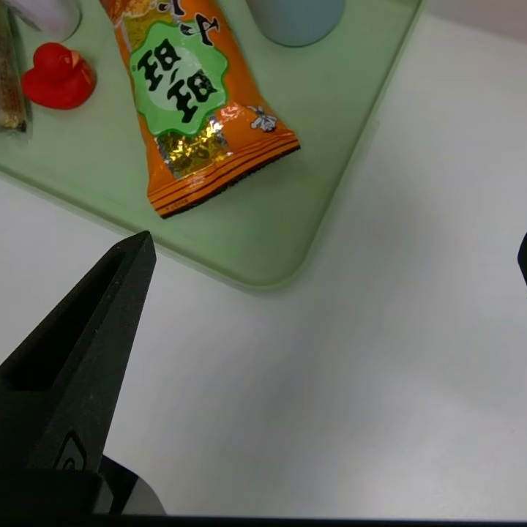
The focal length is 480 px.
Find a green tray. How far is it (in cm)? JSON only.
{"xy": [243, 236], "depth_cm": 32.6}
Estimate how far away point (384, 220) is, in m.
0.314
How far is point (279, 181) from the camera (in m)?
0.328
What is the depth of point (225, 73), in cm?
29.9
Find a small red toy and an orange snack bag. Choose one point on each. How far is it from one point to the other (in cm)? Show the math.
Small red toy: pixel (58, 83), depth ≈ 34.0 cm
Orange snack bag: pixel (214, 132), depth ≈ 30.2 cm
Offset in the image plane ≈ 12.8 cm
Depth offset = 34.0 − 30.2 = 3.8 cm
Straight-line distance = √(offset in the image plane² + depth offset²) = √(12.8² + 3.8²) = 13.4 cm
